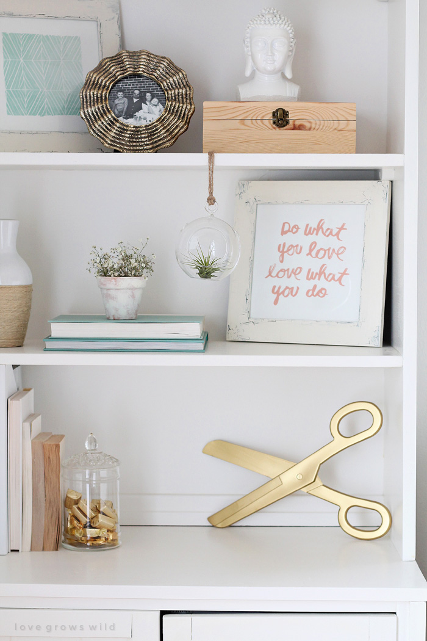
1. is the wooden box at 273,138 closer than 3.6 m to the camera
yes
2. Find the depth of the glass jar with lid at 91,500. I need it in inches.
Depth: 62.9 in.
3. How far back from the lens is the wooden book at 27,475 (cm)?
It's roughly 157.9 cm from the lens.
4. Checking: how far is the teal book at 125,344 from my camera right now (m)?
Estimated at 1.541 m.
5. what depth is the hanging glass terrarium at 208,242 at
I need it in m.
Estimated at 1.489 m.
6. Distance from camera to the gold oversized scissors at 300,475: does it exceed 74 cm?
yes
